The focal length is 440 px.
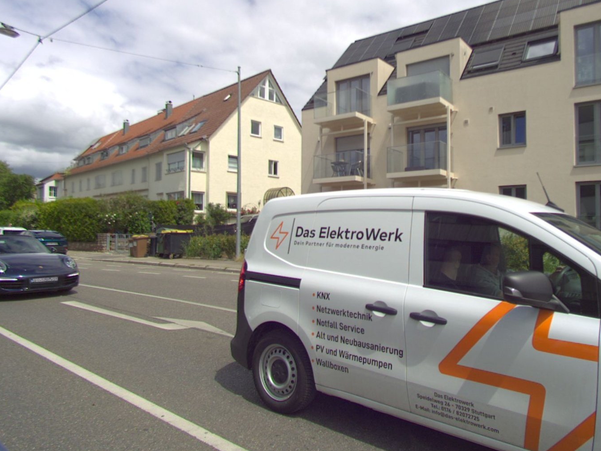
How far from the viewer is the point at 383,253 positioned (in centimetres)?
312

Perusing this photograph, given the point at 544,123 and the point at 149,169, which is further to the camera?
the point at 149,169

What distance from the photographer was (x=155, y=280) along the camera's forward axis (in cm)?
1341

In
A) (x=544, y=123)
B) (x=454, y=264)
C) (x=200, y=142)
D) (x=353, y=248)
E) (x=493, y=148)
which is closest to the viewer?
(x=353, y=248)

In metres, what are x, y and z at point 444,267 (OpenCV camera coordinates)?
(1.25, 0.35, 3.77)

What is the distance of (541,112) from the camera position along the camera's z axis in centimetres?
1570

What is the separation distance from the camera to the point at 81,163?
57130mm

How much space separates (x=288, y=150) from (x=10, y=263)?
1157 inches

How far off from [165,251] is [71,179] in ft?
135

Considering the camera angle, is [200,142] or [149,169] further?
[149,169]

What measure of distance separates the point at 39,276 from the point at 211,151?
23985 mm

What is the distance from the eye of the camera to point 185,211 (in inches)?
1229

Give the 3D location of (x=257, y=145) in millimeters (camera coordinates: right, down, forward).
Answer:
(-3408, -6200, 35734)

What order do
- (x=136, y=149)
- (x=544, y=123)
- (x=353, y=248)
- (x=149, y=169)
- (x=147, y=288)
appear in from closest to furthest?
(x=353, y=248), (x=147, y=288), (x=544, y=123), (x=149, y=169), (x=136, y=149)

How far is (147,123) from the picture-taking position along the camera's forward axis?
51166 millimetres

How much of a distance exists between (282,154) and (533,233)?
3569 cm

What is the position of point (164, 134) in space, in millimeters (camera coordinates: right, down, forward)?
(-12422, -8149, 41720)

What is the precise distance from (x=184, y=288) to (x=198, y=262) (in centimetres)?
806

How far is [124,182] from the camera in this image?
44.1 m

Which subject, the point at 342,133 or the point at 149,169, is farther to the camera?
the point at 149,169

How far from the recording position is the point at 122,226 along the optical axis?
93.4 ft

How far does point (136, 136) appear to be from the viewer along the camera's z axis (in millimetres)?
46621

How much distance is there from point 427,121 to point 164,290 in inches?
506
